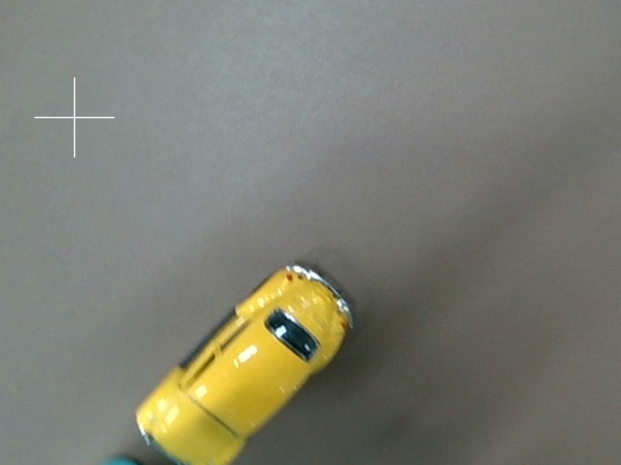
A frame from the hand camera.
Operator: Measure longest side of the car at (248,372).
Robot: 4.0 inches
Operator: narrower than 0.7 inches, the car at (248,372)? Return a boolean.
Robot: false
